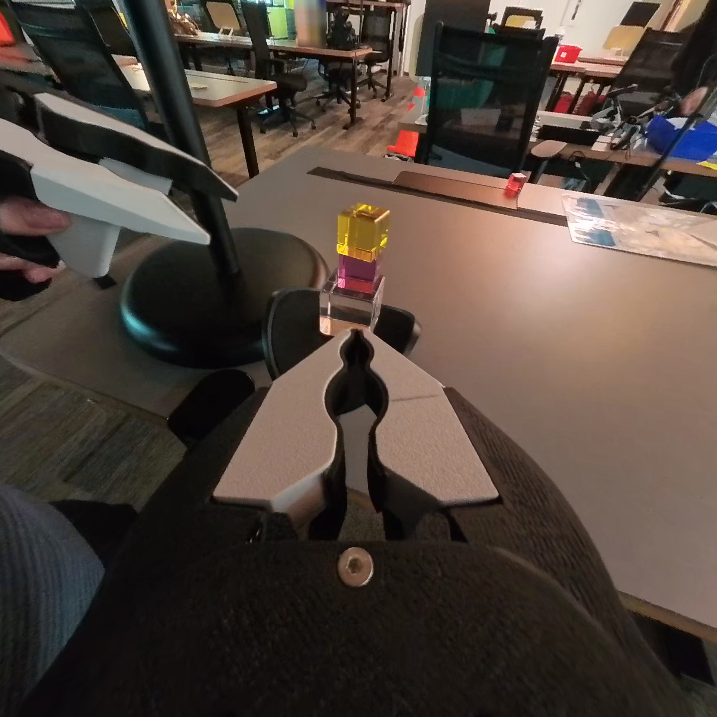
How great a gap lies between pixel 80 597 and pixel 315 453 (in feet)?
0.724

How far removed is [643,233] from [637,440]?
477 mm

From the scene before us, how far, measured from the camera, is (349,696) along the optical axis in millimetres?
38

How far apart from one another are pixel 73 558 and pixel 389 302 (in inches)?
13.95

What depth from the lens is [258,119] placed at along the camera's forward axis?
12.562 feet

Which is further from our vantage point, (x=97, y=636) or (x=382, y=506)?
(x=382, y=506)

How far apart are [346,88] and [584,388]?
5.893 metres

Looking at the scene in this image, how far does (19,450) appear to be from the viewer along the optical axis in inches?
41.91

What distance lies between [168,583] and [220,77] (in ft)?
10.450

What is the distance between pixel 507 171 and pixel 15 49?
3.872 metres

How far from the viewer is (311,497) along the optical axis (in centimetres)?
6.9

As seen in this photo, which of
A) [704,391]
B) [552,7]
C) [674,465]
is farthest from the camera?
[552,7]

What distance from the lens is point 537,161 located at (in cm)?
128.5

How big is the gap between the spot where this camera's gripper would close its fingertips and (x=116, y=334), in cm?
31.7

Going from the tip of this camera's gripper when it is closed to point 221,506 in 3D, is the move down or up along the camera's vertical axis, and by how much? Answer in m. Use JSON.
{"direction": "down", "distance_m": 0.045}

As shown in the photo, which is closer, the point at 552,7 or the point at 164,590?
the point at 164,590

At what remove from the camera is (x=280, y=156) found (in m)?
3.082

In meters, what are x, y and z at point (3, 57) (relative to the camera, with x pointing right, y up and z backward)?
(-2.541, 2.154, -2.151)

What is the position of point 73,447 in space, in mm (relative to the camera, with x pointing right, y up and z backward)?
(-1024, -318, -1080)

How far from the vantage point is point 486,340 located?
35.0 cm

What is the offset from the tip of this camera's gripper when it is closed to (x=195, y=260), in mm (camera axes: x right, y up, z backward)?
(-200, 106, -216)

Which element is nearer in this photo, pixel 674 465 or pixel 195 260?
pixel 674 465

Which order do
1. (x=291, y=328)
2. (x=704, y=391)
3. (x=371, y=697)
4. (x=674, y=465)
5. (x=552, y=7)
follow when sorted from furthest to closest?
(x=552, y=7), (x=704, y=391), (x=674, y=465), (x=291, y=328), (x=371, y=697)

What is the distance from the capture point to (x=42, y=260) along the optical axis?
5.95 inches

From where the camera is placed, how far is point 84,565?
19.3 centimetres

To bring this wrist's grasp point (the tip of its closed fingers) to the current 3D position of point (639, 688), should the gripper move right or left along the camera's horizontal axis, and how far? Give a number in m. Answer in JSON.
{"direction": "right", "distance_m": 0.038}

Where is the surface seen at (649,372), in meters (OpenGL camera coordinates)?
(0.319, -0.015, -0.330)
